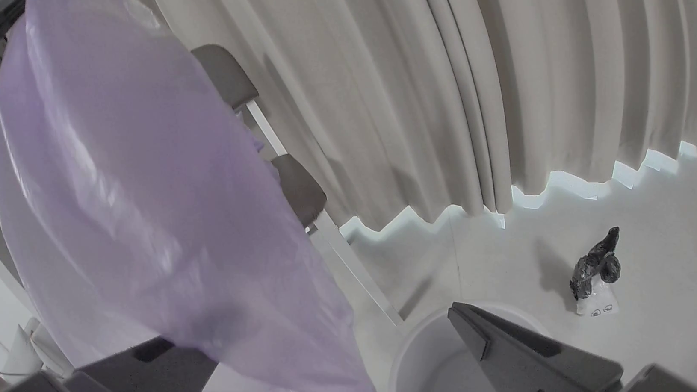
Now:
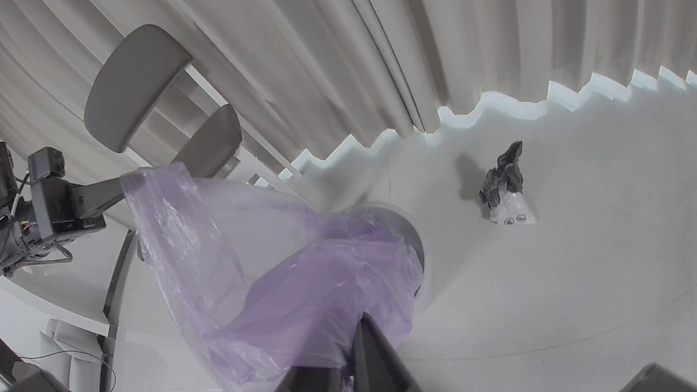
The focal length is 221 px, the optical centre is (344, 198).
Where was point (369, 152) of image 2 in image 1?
[430, 229]
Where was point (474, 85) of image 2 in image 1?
[547, 164]
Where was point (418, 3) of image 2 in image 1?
[508, 75]
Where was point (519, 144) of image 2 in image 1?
[616, 231]
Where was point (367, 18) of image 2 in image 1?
[465, 84]
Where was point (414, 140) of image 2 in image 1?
[482, 220]
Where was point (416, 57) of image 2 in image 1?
[504, 131]
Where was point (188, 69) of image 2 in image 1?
[251, 105]
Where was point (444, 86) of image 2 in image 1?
[522, 164]
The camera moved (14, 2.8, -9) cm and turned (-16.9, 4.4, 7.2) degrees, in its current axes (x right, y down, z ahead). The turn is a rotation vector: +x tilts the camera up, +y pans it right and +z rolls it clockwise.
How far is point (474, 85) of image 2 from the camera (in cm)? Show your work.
Match in image 1: (547, 164)
Lens distortion: too large to triangulate
Estimated depth ≈ 58.8 cm
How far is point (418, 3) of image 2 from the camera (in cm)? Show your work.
Match in image 1: (508, 75)
Lens distortion: too large to triangulate
Estimated depth ≈ 42.9 cm
